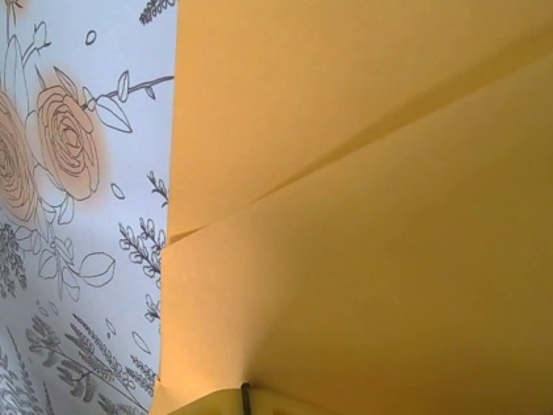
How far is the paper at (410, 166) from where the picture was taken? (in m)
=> That's 0.060 metres.
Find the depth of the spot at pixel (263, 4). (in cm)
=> Depth: 6.5 centimetres.
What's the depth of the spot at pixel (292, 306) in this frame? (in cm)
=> It's about 7.8 centimetres away.
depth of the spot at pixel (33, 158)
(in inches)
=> Roughly 5.0 inches from the viewpoint.
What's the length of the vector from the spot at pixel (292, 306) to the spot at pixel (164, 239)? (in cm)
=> Straight line: 3.1 centimetres.
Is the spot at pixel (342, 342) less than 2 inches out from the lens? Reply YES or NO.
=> NO
